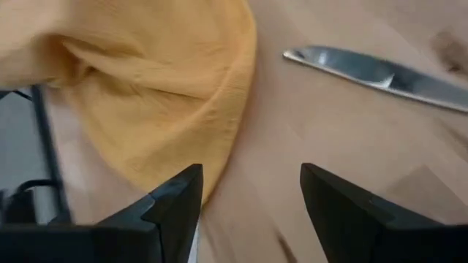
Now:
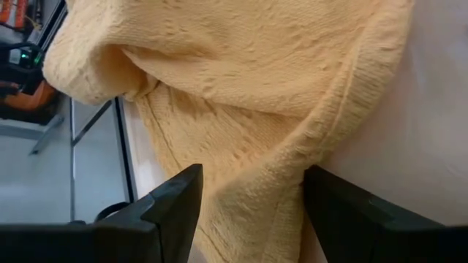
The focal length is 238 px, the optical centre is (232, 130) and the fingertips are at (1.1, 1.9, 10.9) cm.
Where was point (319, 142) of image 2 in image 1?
[220, 113]
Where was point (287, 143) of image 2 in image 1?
[199, 114]
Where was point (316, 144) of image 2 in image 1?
[219, 115]
